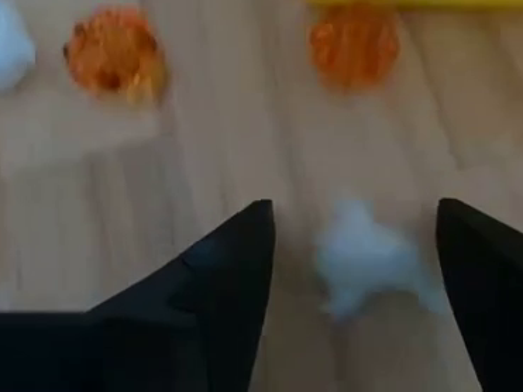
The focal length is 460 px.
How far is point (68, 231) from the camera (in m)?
0.110
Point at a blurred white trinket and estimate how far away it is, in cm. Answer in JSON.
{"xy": [370, 257], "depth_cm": 10.7}
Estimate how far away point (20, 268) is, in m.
0.107
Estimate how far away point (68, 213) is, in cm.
11.1
